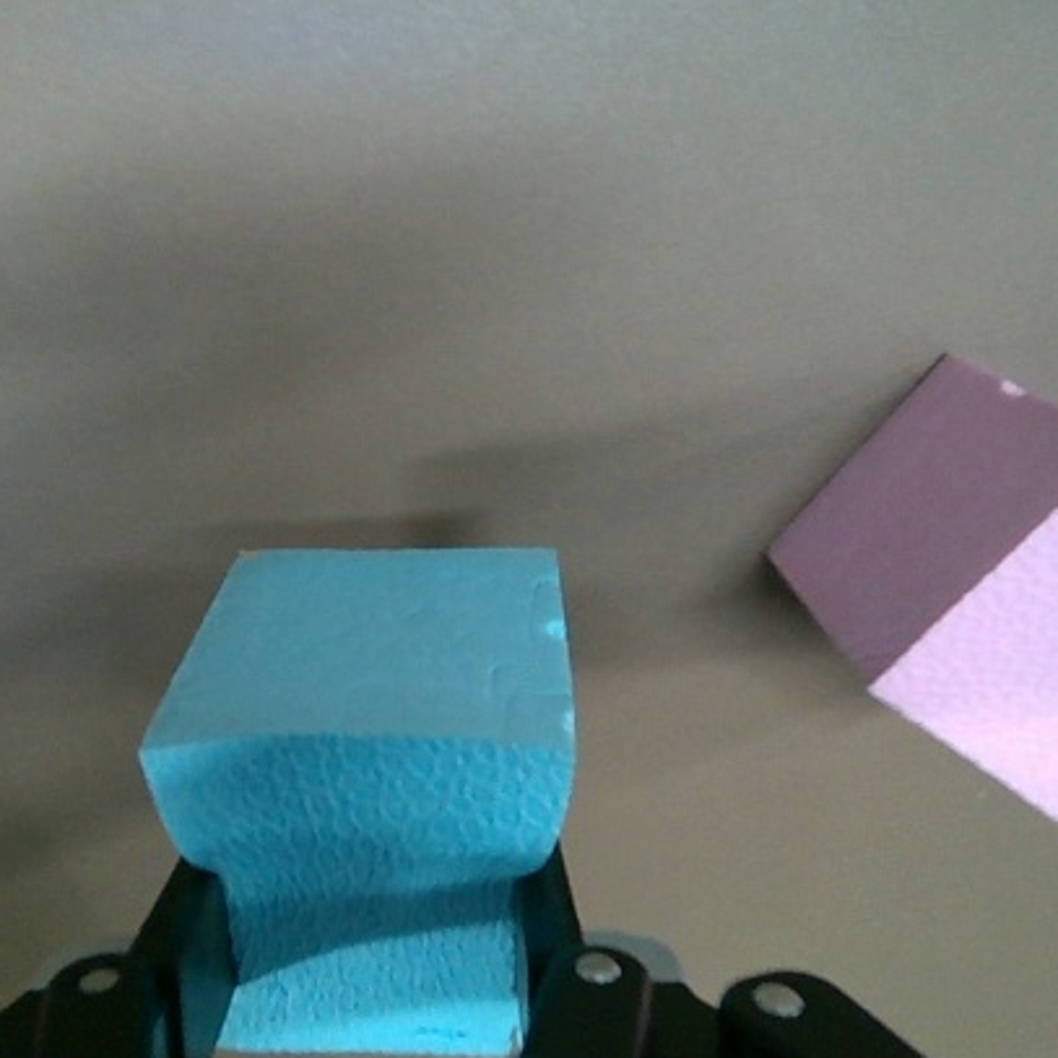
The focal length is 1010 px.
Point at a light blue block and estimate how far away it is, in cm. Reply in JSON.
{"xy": [357, 755], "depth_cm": 12.8}
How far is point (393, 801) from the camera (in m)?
0.131
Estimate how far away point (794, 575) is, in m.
0.216
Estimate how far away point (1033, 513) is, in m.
0.169
